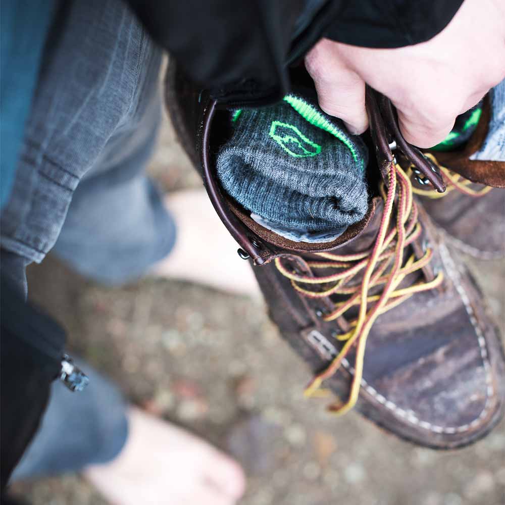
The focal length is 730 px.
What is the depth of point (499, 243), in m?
0.563
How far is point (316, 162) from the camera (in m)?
0.377
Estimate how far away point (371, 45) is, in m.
0.315
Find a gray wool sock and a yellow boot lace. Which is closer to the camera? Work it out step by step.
Gray wool sock: at (295, 170), depth ≈ 37.4 cm
Yellow boot lace: at (374, 278), depth ≈ 42.7 cm
Compare the depths: 37.4 < 42.7
Closer: gray wool sock
